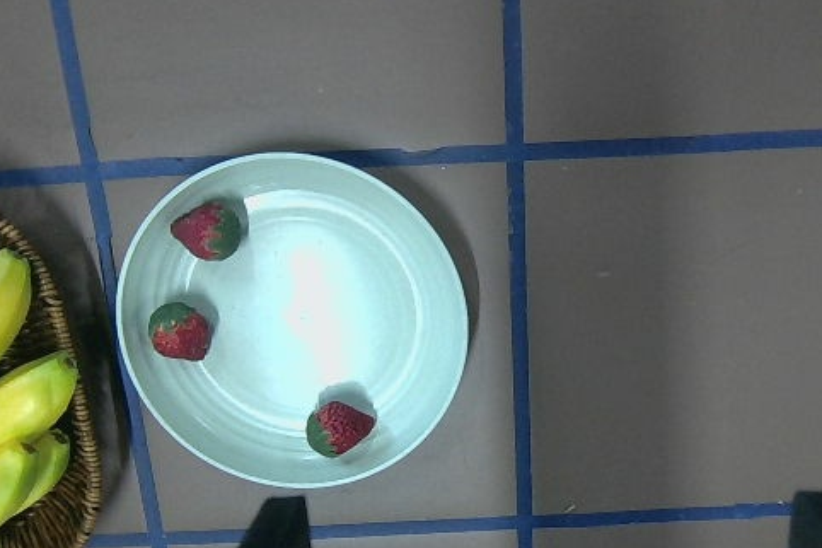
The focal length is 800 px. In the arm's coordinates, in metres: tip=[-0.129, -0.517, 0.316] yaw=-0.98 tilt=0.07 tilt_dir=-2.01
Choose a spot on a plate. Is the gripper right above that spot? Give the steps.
Plate: pixel (341, 284)
Spot straight below the gripper: (502, 241)
Error right in the image ≈ -0.094 m
Error up in the image ≈ -0.023 m
Image right, in the arm's axes = (cos(yaw), sin(yaw)) = (cos(-0.98), sin(-0.98)) = (0.557, -0.830)
Image up, in the arm's axes = (-sin(yaw), cos(yaw)) = (0.830, 0.557)
Move = error right * image right + error up * image up = -0.094 * (0.557, -0.830) + (-0.023) * (0.830, 0.557) = (-0.071, 0.065) m
New position = tip + move = (-0.129, -0.517) + (-0.071, 0.065) = (-0.200, -0.452) m
Distance to move = sqrt((-0.071)^2 + 0.065^2) = 0.096 m
Lined up (within 0.02 m)? 0.096 >= 0.02, so no
